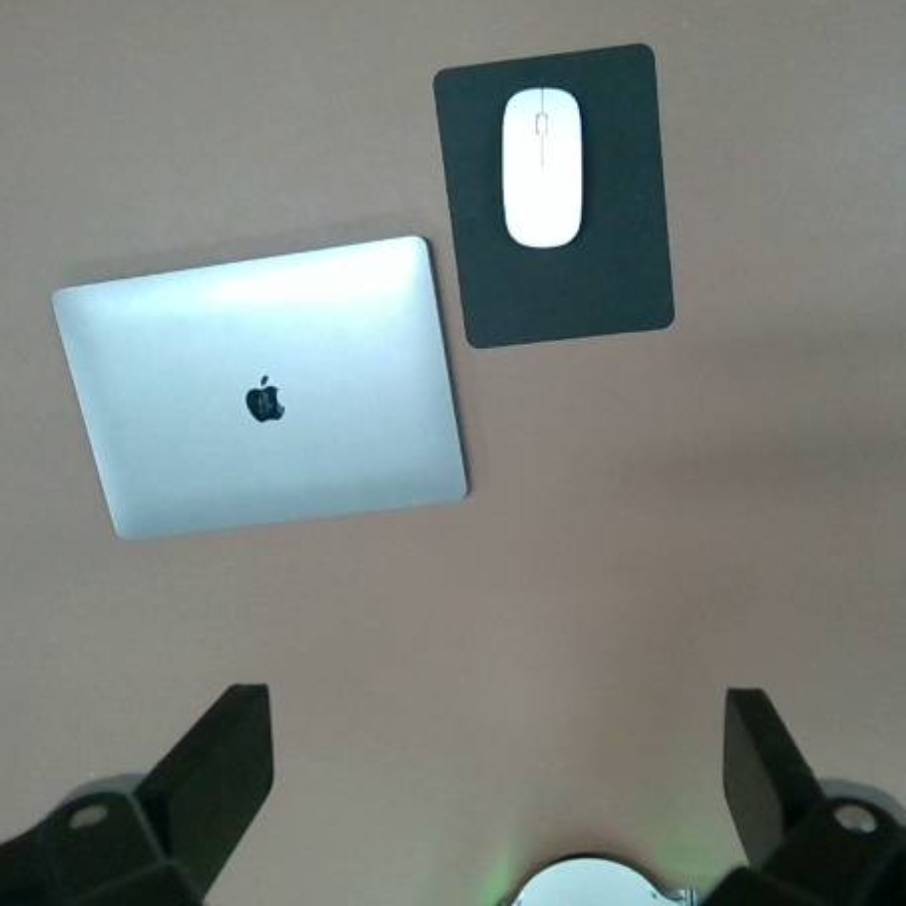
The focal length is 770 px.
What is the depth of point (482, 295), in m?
0.606
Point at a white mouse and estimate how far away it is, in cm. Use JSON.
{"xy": [542, 154], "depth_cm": 55.9}
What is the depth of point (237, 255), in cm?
60.5
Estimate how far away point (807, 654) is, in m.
0.667
